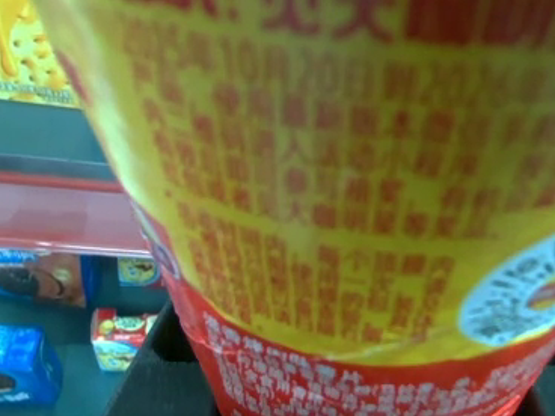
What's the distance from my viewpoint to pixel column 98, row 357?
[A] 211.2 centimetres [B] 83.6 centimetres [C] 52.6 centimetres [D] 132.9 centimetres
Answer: C
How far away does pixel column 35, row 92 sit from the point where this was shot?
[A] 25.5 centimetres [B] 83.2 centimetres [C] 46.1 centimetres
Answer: A
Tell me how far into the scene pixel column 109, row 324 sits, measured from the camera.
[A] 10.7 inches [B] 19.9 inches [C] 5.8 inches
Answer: B
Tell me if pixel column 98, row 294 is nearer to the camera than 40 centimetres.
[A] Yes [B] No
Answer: B
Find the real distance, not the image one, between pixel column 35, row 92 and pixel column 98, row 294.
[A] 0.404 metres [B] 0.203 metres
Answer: A
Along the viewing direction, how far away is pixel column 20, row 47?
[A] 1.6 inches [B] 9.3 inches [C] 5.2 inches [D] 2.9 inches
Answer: B
